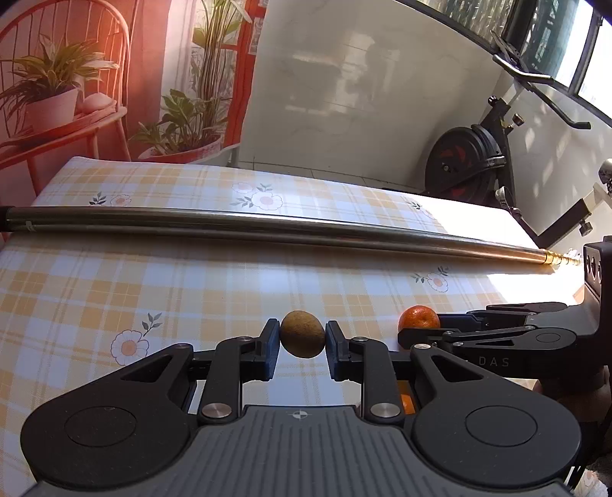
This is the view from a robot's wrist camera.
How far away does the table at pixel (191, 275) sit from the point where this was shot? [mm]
The depth is 240mm.
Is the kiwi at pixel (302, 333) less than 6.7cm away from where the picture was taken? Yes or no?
no
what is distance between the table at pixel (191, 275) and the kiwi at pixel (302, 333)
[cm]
roughly 14.4cm
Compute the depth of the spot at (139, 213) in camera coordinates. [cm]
I'd say 24.2cm.
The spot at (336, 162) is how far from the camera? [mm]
It's roughly 1439mm from the lens.
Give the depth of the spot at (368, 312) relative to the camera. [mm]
258mm, roughly.
